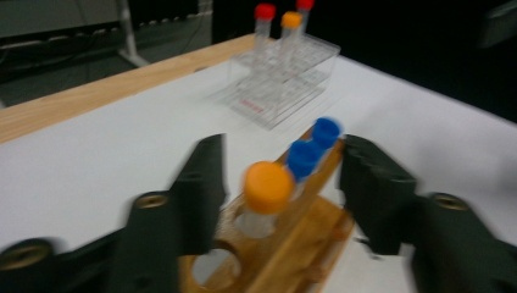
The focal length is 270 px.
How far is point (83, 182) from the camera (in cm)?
24.3
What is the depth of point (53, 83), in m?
1.400
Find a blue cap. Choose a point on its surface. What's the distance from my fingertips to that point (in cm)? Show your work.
Where the fingertips would meet: at (281, 164), depth ≈ 11.4 cm
Blue cap: at (304, 155), depth ≈ 13.1 cm
Forward = object depth − fingertip depth = 13.1 − 11.4 = 1.7 cm
Right of the fingertips ≈ 1.3 cm
Down from the fingertips ≈ -0.3 cm
Straight-line distance = √(forward² + right² + down²) = √(1.7² + 1.3² + (-0.3)²) = 2.2 cm
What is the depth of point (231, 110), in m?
0.365
